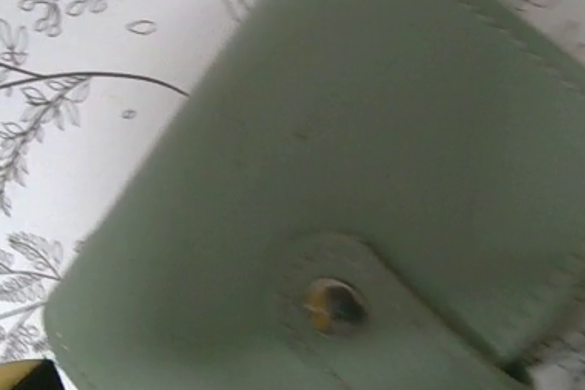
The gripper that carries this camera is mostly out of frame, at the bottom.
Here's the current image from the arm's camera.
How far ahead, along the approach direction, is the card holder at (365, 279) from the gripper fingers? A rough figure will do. 1 centimetre
